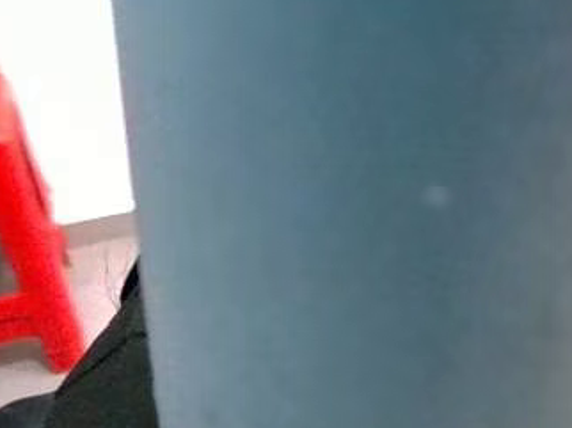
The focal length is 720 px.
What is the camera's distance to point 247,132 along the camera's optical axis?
46 mm

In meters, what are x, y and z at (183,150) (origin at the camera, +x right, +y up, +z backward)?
(-0.007, 0.005, -0.050)

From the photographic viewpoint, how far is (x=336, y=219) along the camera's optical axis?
0.047 m

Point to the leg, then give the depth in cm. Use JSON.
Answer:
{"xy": [439, 141], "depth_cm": 4.3}

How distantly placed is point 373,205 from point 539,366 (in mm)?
16

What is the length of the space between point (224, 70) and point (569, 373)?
0.102 ft

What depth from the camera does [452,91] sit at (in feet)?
0.136

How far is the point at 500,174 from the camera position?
0.043 m

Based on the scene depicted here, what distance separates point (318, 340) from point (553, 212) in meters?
0.018

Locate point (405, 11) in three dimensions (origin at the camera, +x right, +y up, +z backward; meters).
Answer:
(0.007, 0.012, -0.040)

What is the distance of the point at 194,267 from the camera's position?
0.177 ft

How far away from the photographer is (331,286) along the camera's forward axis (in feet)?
0.161

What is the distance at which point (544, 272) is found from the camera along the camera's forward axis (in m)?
0.046

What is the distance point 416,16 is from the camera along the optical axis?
40mm

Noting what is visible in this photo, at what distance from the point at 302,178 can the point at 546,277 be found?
0.056 ft
